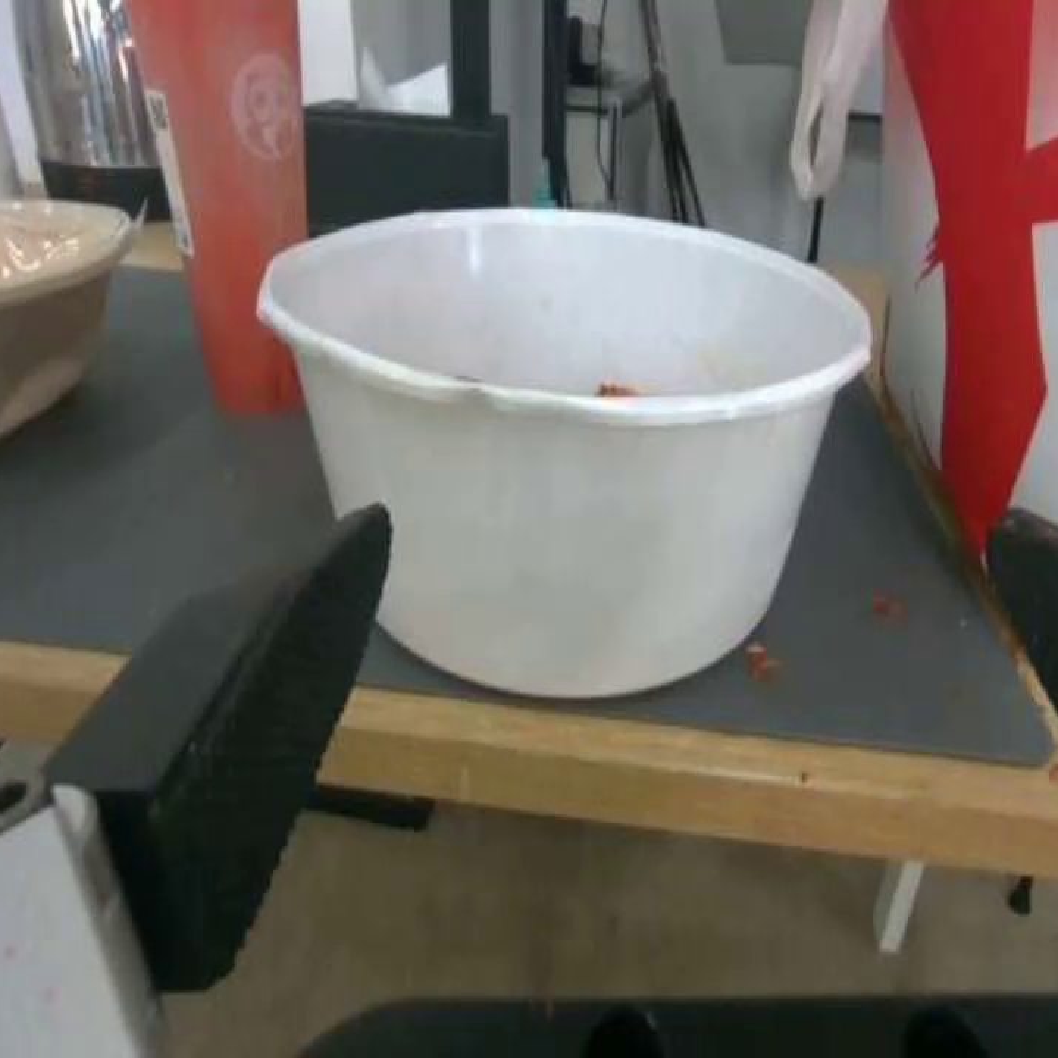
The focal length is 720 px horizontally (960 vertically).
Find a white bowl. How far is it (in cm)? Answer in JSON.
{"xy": [589, 548], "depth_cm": 21.2}
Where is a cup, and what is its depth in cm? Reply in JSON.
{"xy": [222, 75], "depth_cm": 34.3}
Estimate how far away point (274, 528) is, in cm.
32.9
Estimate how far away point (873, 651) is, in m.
0.292
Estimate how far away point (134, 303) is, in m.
0.536
